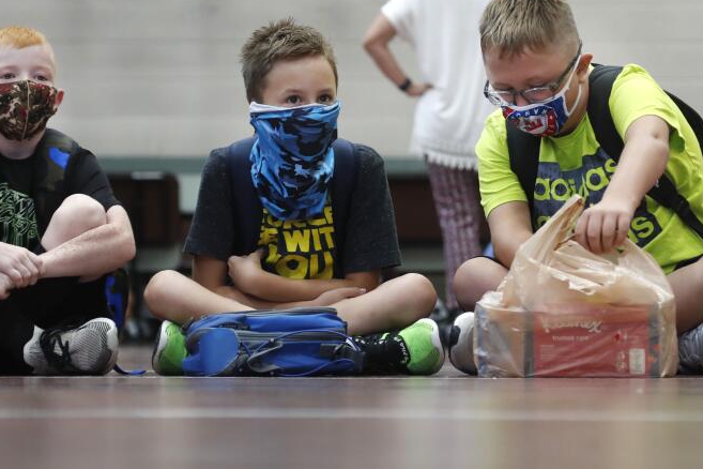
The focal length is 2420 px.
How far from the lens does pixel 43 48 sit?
5718mm

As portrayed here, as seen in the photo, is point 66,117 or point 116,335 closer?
point 116,335

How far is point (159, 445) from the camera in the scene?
2.63 m

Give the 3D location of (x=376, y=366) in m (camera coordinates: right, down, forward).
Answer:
(0.05, 0.28, 5.16)

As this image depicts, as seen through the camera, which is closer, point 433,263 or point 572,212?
point 572,212

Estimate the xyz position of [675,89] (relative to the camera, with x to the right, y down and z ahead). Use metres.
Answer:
(1.71, -0.77, 12.77)

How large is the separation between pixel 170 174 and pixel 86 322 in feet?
21.5

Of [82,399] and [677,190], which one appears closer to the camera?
[82,399]

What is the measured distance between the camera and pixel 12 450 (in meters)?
2.54

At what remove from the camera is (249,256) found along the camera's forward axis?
5493 mm

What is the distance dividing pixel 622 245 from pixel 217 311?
0.96 m

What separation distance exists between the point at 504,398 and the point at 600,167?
1.65 meters

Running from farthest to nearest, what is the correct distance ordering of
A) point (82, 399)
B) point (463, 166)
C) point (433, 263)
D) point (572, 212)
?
1. point (433, 263)
2. point (463, 166)
3. point (572, 212)
4. point (82, 399)

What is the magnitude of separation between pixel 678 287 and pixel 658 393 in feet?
3.90

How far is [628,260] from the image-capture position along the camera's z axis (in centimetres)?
477

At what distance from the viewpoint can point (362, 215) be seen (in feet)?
18.2

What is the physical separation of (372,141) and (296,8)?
2.70 ft

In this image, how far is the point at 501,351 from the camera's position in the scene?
4.76m

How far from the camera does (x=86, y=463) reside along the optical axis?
2378mm

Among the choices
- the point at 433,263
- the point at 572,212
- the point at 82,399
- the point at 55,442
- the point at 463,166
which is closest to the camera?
the point at 55,442

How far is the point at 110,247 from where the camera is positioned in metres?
5.23

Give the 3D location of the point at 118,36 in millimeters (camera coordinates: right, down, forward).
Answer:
(-1254, -1061, 12983)

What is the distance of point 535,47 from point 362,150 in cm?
73
